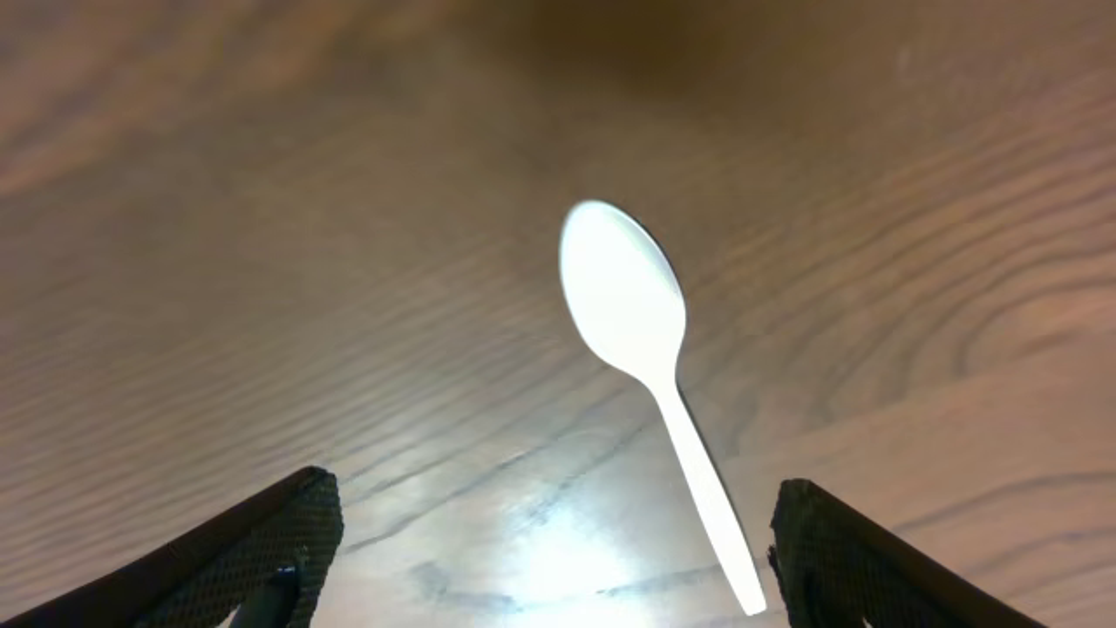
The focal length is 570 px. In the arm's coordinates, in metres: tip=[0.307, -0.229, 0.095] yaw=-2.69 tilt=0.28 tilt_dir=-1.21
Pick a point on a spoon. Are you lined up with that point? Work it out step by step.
Spoon: pixel (621, 288)
Going straight down, the gripper lands at: (546, 363)
Offset right in the picture ≈ 0.026 m
Offset up in the picture ≈ 0.026 m
Picture right, in the arm's axes = (cos(yaw), sin(yaw)) = (cos(-2.69), sin(-2.69)) = (-0.900, -0.436)
Picture up, in the arm's axes = (-sin(yaw), cos(yaw)) = (0.436, -0.900)
Move = offset right × picture right + offset up × picture up = 0.026 × (-0.900, -0.436) + 0.026 × (0.436, -0.900) = (-0.012, -0.035) m
New position = tip + move = (0.307, -0.229) + (-0.012, -0.035) = (0.295, -0.264) m
Length of the move = √((-0.012)² + (-0.035)²) = 0.037 m
Lined up (within 0.02 m)? 0.037 ≥ 0.02, so no
